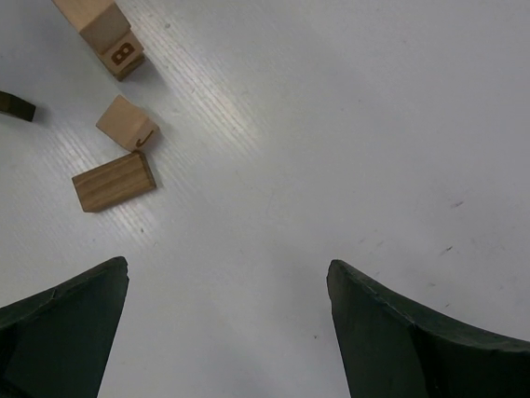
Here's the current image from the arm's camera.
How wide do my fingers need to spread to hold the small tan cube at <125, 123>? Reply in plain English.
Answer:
Just about 0.037 metres.
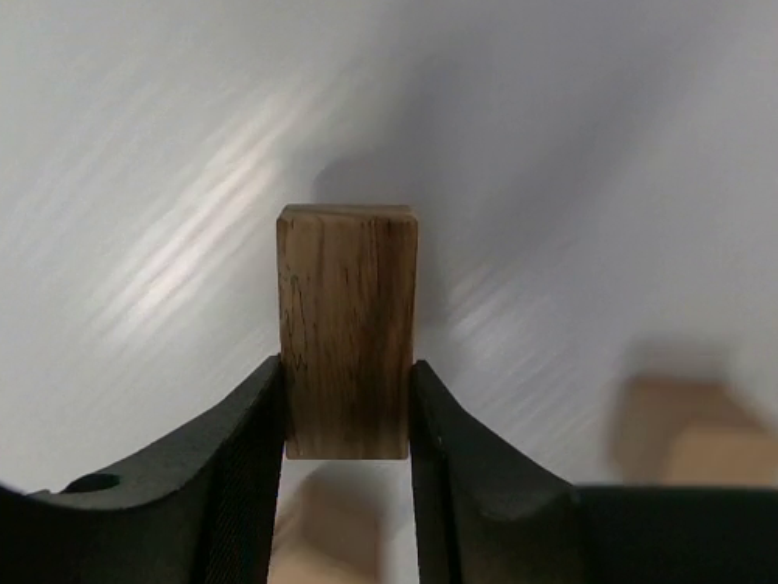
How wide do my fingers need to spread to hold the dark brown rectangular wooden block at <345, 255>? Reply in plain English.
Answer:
Just about 0.029 metres.
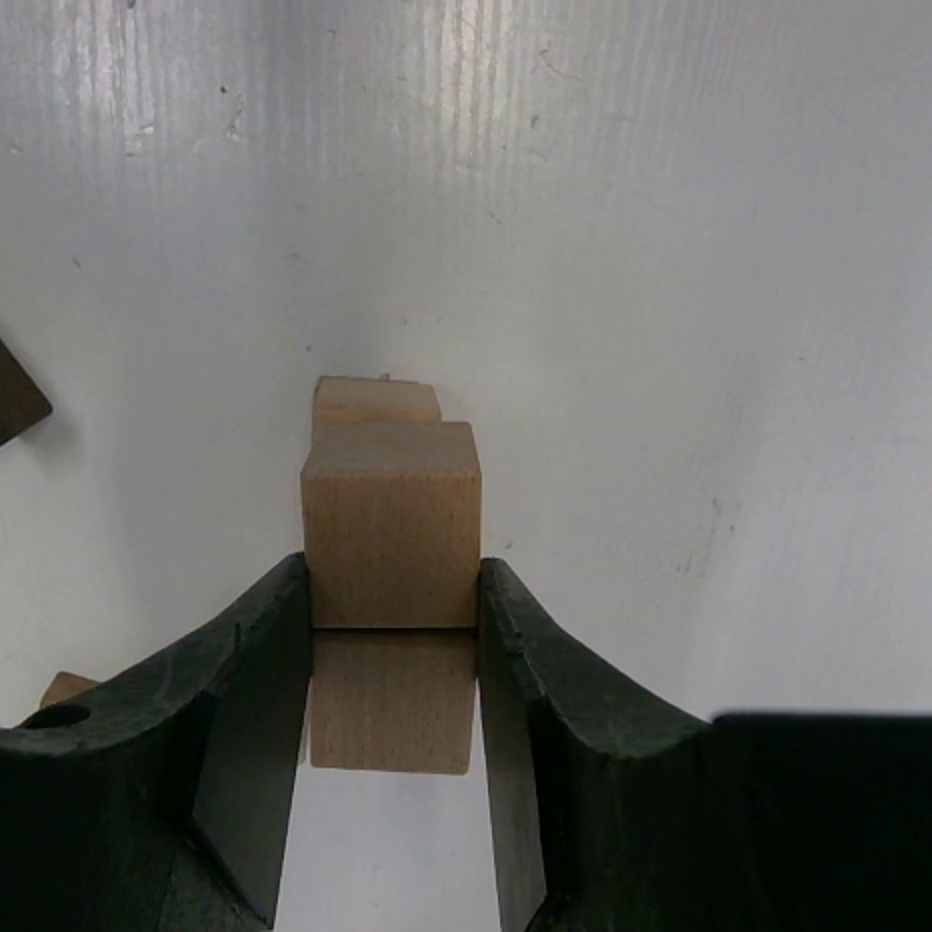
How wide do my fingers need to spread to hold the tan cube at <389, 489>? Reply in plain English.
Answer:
Just about 0.029 metres.
